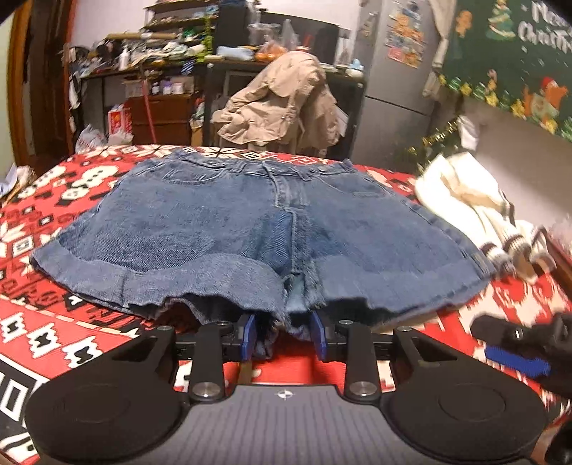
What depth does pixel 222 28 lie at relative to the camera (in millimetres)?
1231

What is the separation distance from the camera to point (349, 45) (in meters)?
1.611

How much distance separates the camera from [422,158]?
142.4 cm

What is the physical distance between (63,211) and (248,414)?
1.204ft

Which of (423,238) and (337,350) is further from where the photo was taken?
(423,238)

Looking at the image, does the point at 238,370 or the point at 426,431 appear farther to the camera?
the point at 238,370

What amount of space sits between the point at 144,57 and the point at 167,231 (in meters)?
1.919

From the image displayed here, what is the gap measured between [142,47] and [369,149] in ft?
6.152

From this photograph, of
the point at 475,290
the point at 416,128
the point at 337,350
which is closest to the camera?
the point at 337,350

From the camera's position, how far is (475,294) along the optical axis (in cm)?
24.8

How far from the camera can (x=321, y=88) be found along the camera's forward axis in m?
1.003

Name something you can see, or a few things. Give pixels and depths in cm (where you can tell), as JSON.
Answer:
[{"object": "grey fridge", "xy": [393, 89], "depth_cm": 135.7}, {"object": "red patterned bedcover", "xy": [53, 200]}, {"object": "beige jacket", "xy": [278, 104], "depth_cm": 102.4}]

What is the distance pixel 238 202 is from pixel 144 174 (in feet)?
0.498

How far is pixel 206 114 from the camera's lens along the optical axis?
1513mm

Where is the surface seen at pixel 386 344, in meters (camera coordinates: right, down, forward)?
(0.039, 0.036, 0.093)

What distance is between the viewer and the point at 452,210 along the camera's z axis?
36.7 centimetres

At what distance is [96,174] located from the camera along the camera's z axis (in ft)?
1.167

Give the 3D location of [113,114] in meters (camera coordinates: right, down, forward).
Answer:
(-1.355, -1.067, 1.571)
